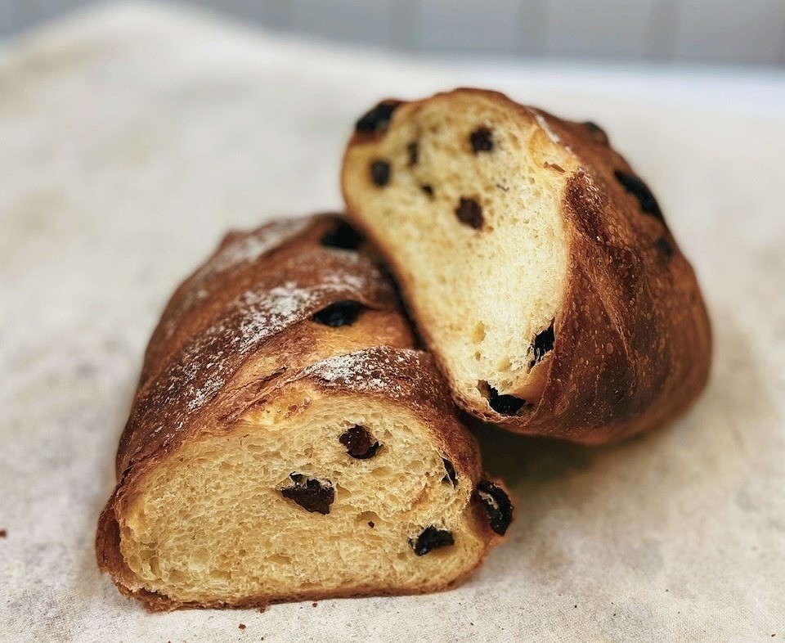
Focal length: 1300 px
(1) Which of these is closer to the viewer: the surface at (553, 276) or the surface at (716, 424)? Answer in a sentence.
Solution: Comparing how far the surface at (553, 276) and the surface at (716, 424) are from the camera, the nearer is the surface at (553, 276).
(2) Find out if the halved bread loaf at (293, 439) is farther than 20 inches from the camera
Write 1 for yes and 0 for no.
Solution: 0
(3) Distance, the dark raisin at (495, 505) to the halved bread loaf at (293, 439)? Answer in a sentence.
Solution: The 3D distance between the dark raisin at (495, 505) and the halved bread loaf at (293, 439) comes to 2.2 inches.
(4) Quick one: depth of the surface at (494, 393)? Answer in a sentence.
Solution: The estimated depth of the surface at (494, 393) from the camera is 13.4 inches.
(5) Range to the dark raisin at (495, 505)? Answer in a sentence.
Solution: The z-distance from the camera to the dark raisin at (495, 505) is 13.3 inches.
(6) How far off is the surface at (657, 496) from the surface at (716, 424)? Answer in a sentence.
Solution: From the surface at (716, 424) to the surface at (657, 496) it is 1.6 inches.
